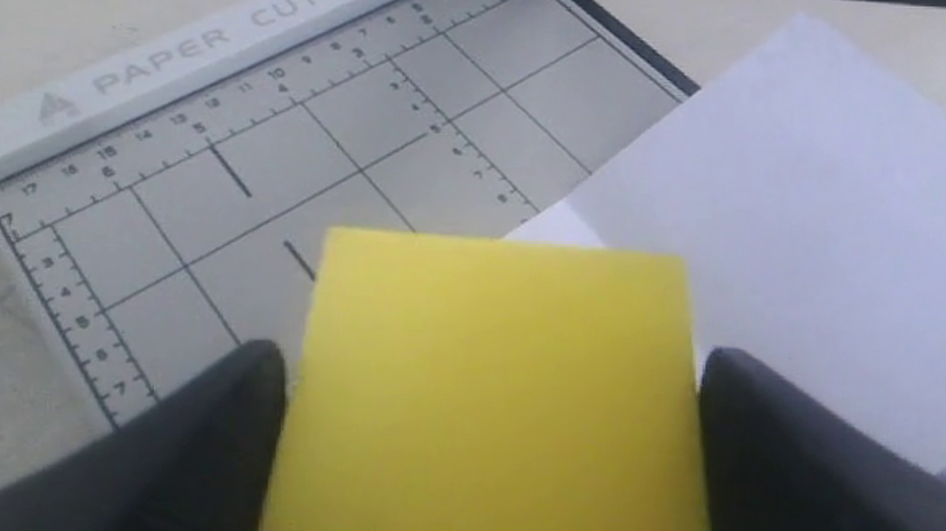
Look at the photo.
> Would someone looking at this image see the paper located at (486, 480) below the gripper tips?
yes
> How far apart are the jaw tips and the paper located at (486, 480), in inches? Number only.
0.7
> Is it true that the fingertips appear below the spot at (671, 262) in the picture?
yes
